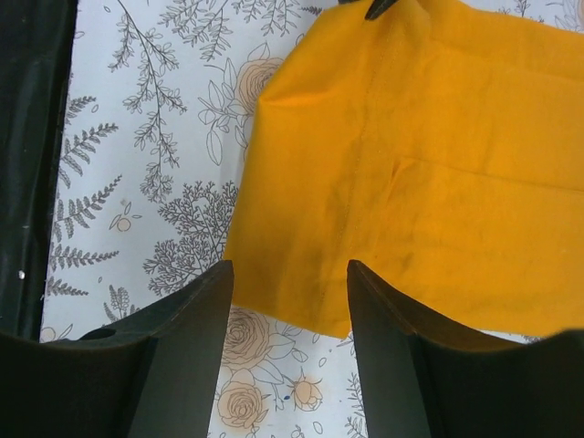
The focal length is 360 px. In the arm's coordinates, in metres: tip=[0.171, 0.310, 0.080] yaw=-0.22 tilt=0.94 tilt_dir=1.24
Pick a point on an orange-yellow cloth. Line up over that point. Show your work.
Orange-yellow cloth: at (416, 150)
Going straight down, the gripper lands at: (277, 262)
Error right in the picture: about 0.086 m
Error up in the picture: about 0.067 m
Picture right, in the arm's axes = (cos(yaw), sin(yaw)) = (cos(-0.22), sin(-0.22)) = (0.976, -0.218)
Picture up, in the arm's axes = (-sin(yaw), cos(yaw)) = (0.218, 0.976)
Move = error right * picture right + error up * picture up = 0.086 * (0.976, -0.218) + 0.067 * (0.218, 0.976) = (0.099, 0.047) m
Goal = tip + move = (0.171, 0.310) + (0.099, 0.047) = (0.270, 0.357) m
Length of the move = sqrt(0.099^2 + 0.047^2) = 0.110 m
Lined up before moving (within 0.02 m)? 0.110 >= 0.02, so no
